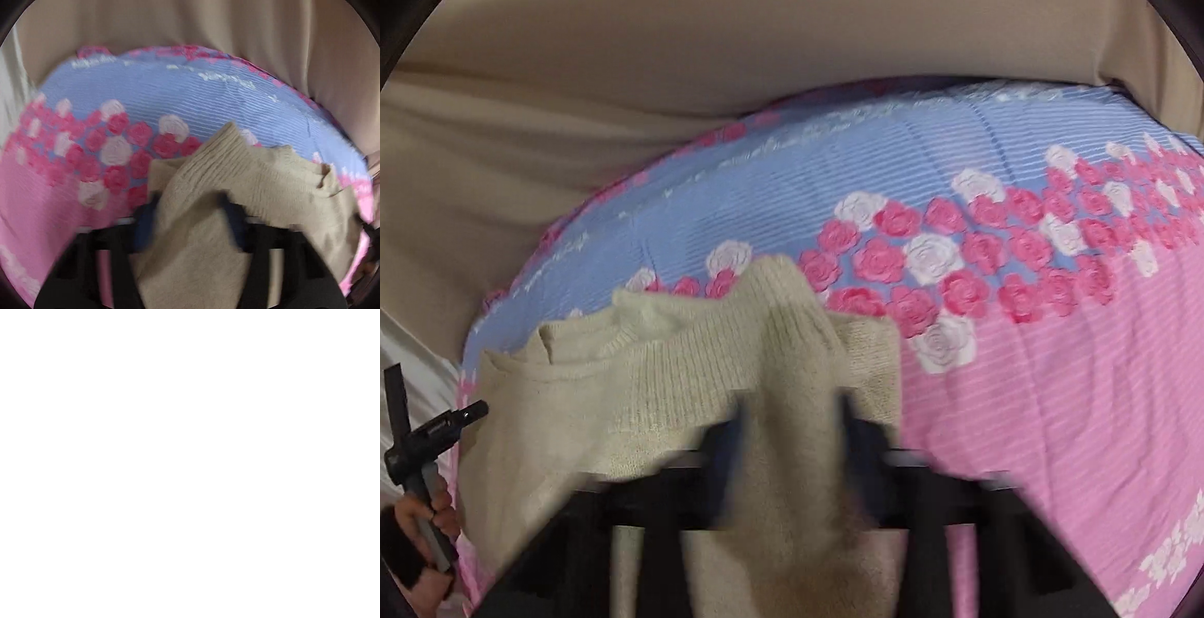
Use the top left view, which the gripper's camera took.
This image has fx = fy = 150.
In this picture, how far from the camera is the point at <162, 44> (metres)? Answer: approx. 0.267 metres
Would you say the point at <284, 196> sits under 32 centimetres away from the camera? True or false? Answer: true
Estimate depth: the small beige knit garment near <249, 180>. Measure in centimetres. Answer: approx. 13.9 centimetres
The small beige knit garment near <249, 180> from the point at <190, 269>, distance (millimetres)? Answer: approx. 101 millimetres
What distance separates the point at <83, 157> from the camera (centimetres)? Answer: approx. 12.8 centimetres
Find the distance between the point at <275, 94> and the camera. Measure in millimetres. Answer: approx. 251 millimetres
